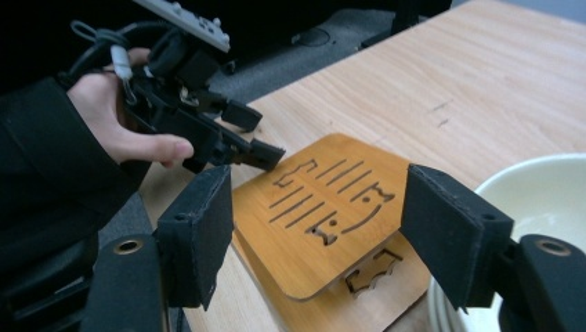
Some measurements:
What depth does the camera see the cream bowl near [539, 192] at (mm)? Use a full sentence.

Along the camera's viewing axis, the cream bowl near [539, 192] is 142 millimetres out.

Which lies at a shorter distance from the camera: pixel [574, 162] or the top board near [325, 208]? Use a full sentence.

Of pixel [574, 162] and the top board near [325, 208], nearest the camera position is pixel [574, 162].

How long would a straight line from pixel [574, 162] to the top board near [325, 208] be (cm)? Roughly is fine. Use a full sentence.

The distance separating pixel [574, 162] and the top board near [325, 208] is roughly 14 centimetres.

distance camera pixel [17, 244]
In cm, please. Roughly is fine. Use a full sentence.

Looking through the camera, pixel [17, 244] is about 18 centimetres away.

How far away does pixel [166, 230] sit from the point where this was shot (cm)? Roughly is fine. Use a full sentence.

Seen from the camera, pixel [166, 230] lies at a depth of 7 centimetres.

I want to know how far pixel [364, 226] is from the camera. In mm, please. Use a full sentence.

Along the camera's viewing axis, pixel [364, 226] is 200 millimetres out.

